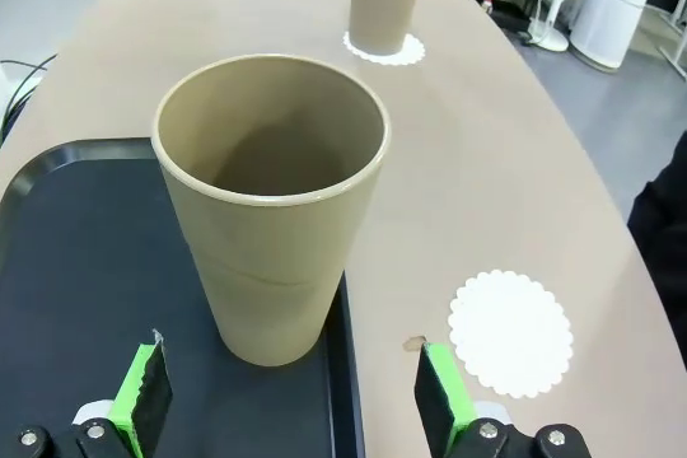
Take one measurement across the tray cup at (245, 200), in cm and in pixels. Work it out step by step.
Real span ≈ 12.1 cm
Edge pixels: (208, 303), (299, 57)
Span in pixels = √((299 − 208)² + (303 − 57)²) = 262 px
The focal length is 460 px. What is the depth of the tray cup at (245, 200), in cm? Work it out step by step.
Depth = focal length × real span ÷ span in pixels = 460 × 12.1 ÷ 262 = 21.2 cm
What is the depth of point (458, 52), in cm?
51.7
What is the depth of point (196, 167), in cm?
20.6
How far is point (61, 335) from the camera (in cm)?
27.0
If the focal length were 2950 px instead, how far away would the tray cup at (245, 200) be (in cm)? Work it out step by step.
Depth = focal length × real span ÷ span in pixels = 2950 × 12.1 ÷ 262 = 136.2 cm
